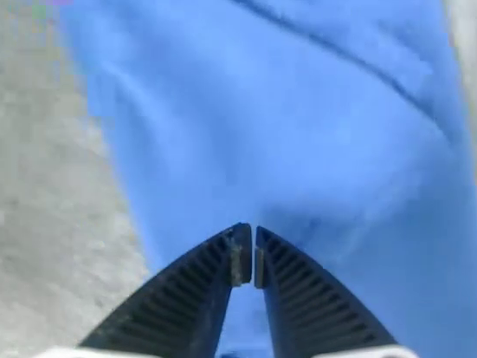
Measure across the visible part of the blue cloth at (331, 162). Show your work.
Real span ≈ 12.0 cm
Opposite edges: (127, 197), (468, 140)
Apparent span = √((468 - 127)² + (197 - 140)²) = 346 px
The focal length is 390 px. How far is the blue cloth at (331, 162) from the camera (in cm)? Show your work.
Distance from the camera = focal length · real span / apparent span = 390 · 12.0 / 346 = 13.5 cm
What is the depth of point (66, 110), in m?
0.131
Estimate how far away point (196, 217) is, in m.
0.139
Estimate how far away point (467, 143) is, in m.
0.135
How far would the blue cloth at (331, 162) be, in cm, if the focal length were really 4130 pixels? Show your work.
Distance from the camera = focal length · real span / apparent span = 4130 · 12.0 / 346 = 143.2 cm
